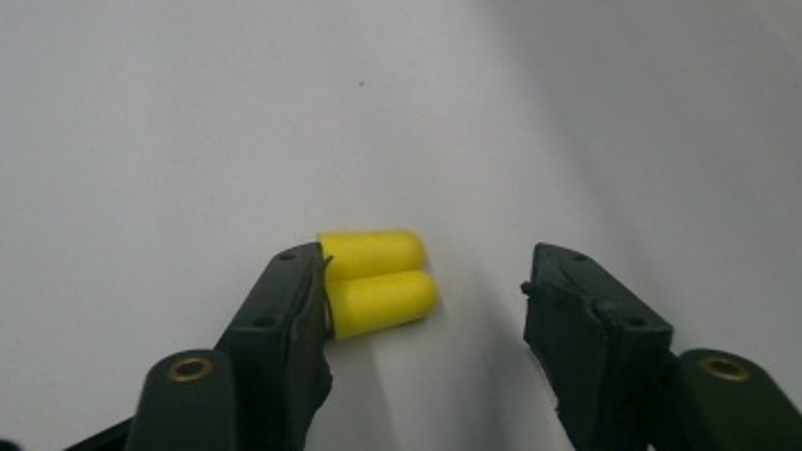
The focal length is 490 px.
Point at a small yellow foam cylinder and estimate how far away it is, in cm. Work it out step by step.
Location: (376, 301)
Opposite edges: (379, 276), (388, 327)
Size in pixels = √((388 − 379)² + (327 − 276)²) = 52 px
Real size ≈ 1.1 cm
Depth = focal length × real size / size in pixels = 490 × 1.1 / 52 = 10.4 cm
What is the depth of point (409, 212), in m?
0.125
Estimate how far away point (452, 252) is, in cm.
12.1
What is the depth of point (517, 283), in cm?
11.8
